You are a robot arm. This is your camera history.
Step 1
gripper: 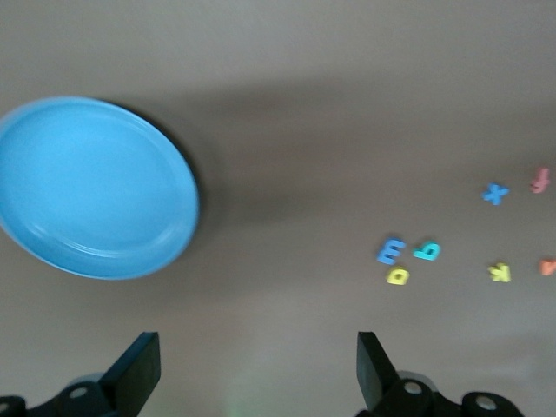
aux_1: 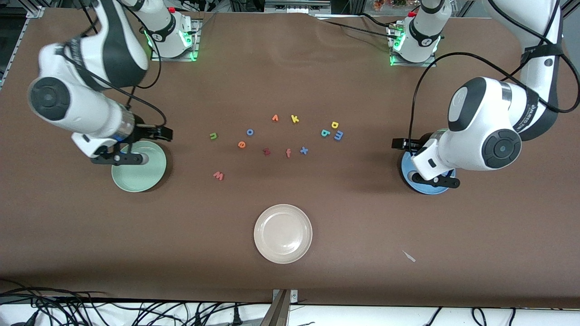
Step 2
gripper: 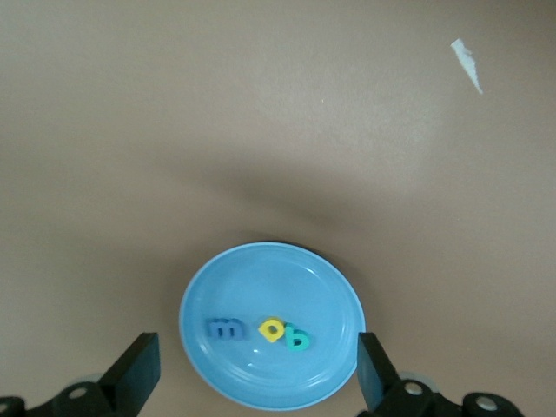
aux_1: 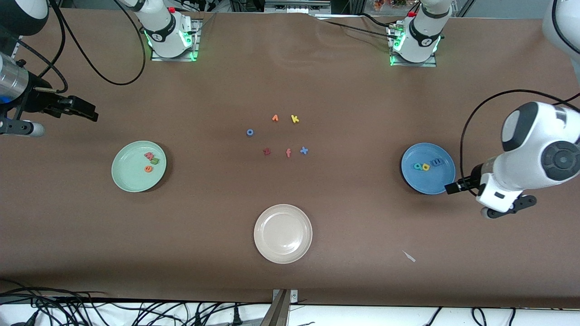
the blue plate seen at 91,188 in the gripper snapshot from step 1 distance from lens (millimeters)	352
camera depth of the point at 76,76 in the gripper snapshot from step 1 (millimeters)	310
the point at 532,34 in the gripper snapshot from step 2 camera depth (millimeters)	301
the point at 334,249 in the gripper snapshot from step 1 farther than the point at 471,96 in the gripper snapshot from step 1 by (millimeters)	68
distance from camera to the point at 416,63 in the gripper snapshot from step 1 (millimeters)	339
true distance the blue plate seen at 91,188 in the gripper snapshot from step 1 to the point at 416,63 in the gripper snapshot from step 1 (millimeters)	360
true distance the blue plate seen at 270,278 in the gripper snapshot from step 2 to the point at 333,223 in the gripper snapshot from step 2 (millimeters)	89
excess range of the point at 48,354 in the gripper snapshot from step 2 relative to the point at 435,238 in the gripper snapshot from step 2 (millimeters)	77
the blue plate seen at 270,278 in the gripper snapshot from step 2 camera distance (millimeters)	363
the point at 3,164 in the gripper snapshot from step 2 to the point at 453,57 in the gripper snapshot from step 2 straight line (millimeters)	484
